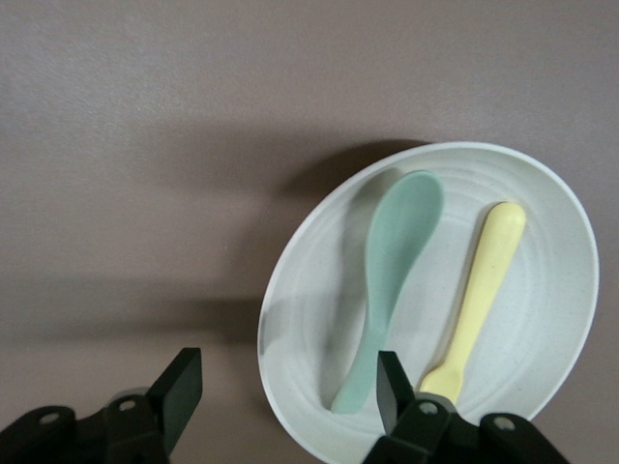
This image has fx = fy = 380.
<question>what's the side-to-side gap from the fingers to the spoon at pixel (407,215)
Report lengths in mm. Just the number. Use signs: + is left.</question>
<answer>-57</answer>
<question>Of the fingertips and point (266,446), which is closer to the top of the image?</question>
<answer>the fingertips</answer>
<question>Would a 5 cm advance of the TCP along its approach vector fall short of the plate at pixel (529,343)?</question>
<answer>yes</answer>
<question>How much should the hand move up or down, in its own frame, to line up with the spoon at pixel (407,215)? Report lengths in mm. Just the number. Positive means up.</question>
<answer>71</answer>
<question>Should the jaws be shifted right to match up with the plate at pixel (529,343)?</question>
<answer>yes</answer>
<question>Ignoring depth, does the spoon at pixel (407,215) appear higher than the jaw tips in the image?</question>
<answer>yes</answer>
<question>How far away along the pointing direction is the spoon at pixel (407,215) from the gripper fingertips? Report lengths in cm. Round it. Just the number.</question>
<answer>3</answer>
